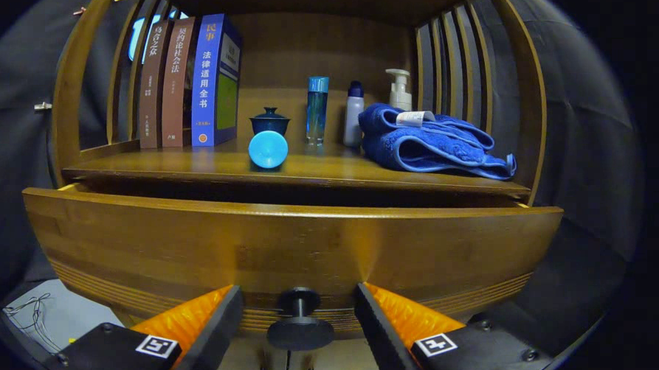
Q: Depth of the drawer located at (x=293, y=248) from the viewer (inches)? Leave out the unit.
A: 4.8
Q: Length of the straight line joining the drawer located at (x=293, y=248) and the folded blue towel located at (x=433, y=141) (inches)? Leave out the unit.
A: 7.5
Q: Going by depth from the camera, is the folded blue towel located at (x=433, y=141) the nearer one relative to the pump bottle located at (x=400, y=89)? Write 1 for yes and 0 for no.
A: 1
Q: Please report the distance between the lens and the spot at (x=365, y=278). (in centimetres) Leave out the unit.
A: 13.5
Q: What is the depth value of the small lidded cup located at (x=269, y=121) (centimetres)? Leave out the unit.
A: 38.0
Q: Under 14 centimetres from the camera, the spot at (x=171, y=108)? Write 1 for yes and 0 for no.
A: 0
